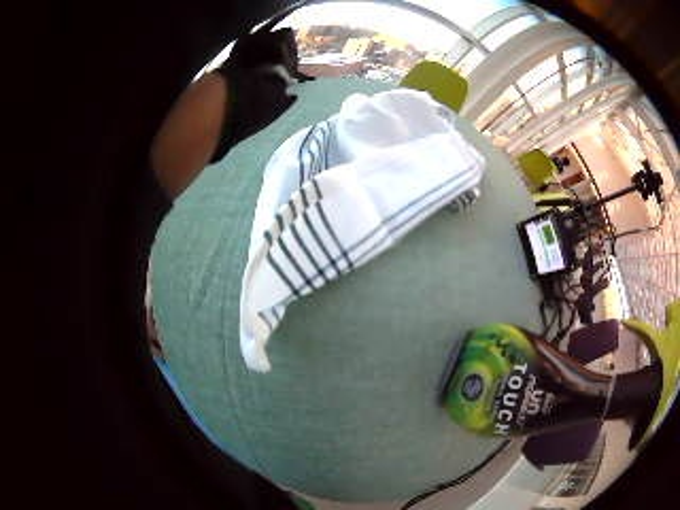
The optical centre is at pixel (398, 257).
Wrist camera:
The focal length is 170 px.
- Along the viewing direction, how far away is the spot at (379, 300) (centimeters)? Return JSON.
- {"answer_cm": 16.1}
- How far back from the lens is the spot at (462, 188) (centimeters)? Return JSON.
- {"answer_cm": 19.8}
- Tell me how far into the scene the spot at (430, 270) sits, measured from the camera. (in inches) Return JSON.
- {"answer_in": 7.8}
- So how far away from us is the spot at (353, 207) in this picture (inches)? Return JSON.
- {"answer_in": 5.1}
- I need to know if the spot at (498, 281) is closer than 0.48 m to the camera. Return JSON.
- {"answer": true}
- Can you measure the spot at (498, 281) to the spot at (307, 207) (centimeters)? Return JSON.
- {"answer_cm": 27.2}
